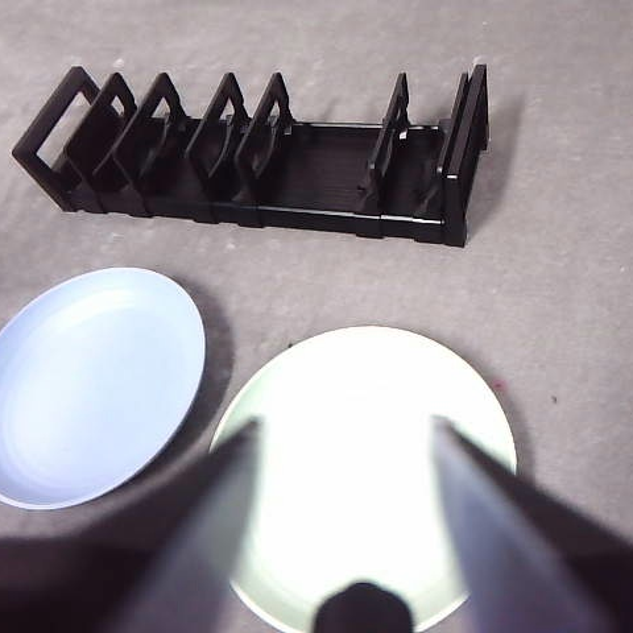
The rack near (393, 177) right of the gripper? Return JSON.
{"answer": true}
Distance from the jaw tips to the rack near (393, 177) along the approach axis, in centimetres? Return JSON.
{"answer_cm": 40.8}
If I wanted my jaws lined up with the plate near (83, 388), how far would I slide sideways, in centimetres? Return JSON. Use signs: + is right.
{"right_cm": -21.9}
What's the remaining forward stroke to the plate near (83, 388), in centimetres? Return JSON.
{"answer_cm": 31.2}
